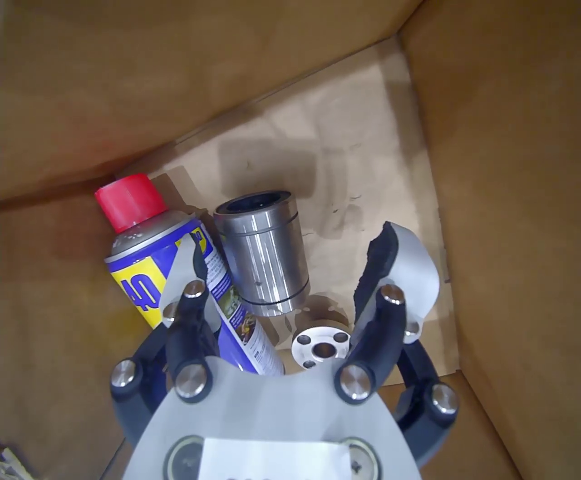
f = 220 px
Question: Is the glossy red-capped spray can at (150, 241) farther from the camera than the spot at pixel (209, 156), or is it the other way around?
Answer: the spot at pixel (209, 156)

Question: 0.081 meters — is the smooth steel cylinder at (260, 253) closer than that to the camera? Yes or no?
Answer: no

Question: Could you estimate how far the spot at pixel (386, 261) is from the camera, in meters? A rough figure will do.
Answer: 0.08 meters

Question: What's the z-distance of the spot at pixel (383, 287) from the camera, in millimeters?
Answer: 71 millimeters

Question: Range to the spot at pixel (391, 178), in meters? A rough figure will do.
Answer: 0.15 meters

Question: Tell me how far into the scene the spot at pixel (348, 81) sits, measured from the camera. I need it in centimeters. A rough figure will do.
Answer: 13 centimeters

